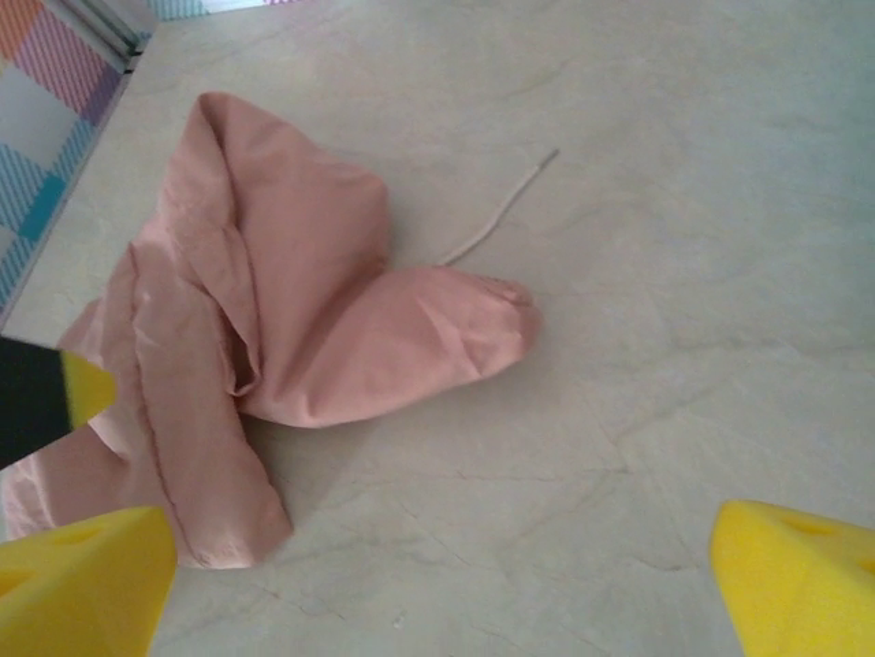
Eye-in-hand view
Question: How big is the gap between the gripper tips and the white drawstring @ (499, 211)?
(a) 33.0 cm
(b) 344.0 cm
(c) 157.4 cm
(d) 72.1 cm
Answer: (a) 33.0 cm

